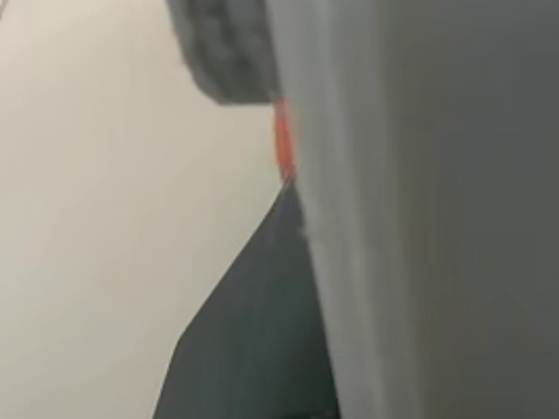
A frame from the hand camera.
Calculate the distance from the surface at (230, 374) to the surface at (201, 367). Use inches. 0.1 in
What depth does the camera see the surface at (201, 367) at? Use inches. 2.6 in
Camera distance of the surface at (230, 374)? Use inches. 2.5 in
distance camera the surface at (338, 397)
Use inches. 2.4 in
